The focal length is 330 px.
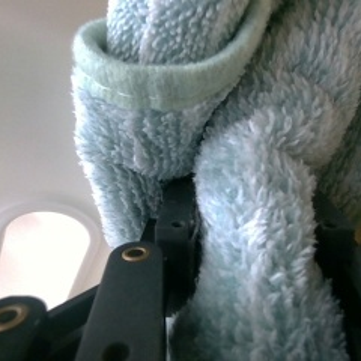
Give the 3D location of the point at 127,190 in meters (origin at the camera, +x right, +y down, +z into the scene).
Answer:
(-0.013, 0.003, 0.085)

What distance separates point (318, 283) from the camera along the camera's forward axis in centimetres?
6.4

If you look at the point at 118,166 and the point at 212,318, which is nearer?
the point at 212,318

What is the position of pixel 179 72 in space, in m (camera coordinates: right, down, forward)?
(0.000, -0.022, 0.068)

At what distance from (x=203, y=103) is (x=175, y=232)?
0.029m

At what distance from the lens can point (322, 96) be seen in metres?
0.074

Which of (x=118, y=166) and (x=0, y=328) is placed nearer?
(x=0, y=328)

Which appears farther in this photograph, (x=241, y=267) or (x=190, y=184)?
(x=190, y=184)

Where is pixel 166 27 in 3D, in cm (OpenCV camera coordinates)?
(-0.3, -3.1, 6.7)

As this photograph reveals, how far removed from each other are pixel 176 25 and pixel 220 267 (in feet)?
0.164

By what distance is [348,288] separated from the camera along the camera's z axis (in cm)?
6.6

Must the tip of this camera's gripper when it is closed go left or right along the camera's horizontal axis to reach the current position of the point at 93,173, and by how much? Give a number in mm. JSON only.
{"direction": "left", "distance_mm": 41}

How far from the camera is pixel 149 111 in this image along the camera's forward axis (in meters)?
0.072

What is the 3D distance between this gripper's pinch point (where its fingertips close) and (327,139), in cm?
4.3

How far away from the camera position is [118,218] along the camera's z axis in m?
0.089

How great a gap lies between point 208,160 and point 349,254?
0.039 meters

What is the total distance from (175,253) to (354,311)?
0.039 meters

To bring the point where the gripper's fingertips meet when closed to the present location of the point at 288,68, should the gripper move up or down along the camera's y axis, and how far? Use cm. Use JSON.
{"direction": "up", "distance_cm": 3.3}

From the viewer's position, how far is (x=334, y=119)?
75 millimetres

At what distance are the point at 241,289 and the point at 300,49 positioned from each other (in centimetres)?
5.6

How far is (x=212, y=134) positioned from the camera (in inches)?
3.08

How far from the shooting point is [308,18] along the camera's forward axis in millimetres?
76

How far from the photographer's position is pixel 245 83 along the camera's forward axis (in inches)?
3.02

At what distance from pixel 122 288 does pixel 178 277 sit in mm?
17

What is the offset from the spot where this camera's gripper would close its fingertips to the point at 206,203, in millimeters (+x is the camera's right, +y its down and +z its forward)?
(-13, -1, -39)
